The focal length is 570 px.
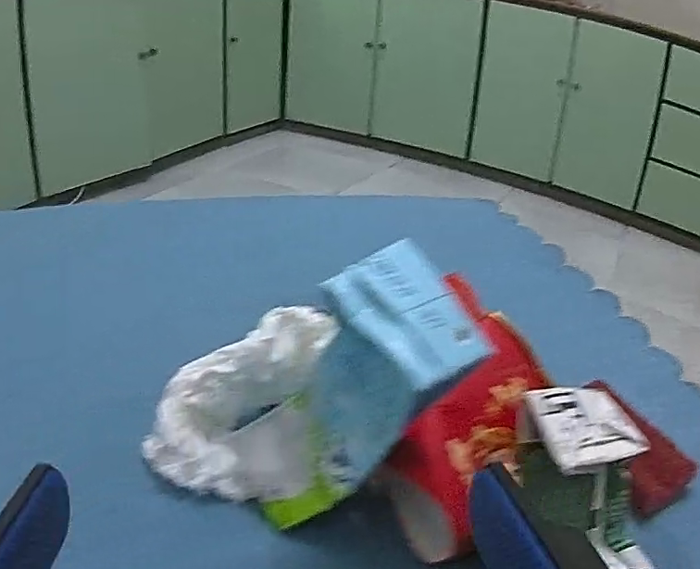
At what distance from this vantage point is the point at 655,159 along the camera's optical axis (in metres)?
1.910

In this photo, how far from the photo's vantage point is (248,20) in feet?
7.235

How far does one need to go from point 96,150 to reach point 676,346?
1.866 m

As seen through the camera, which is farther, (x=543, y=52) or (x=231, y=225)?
(x=543, y=52)

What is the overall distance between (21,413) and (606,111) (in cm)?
216.6

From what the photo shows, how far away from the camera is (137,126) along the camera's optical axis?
6.093 ft

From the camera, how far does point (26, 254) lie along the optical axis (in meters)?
0.396

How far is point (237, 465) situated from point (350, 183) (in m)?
1.909

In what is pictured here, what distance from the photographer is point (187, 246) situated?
1.380 feet

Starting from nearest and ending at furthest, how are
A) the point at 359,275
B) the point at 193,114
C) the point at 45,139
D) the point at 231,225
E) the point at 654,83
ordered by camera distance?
the point at 359,275 < the point at 231,225 < the point at 45,139 < the point at 654,83 < the point at 193,114

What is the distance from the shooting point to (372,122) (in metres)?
2.450

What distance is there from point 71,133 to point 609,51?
1909mm

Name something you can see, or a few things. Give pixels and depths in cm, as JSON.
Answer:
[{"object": "blue mat", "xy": [44, 365], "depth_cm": 28.9}, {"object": "red snack bag", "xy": [461, 448], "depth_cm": 19.7}, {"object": "crumpled white plastic bag", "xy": [228, 402], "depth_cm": 24.4}, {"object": "light blue carton", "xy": [395, 347], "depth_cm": 16.0}]

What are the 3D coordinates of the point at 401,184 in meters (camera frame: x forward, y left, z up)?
(2.121, -0.198, 0.374)

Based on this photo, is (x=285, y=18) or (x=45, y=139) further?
(x=285, y=18)

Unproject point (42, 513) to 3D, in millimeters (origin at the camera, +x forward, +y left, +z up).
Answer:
(89, 57, -43)

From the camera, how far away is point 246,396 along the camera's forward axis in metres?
0.248

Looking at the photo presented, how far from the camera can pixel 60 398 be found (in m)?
0.267
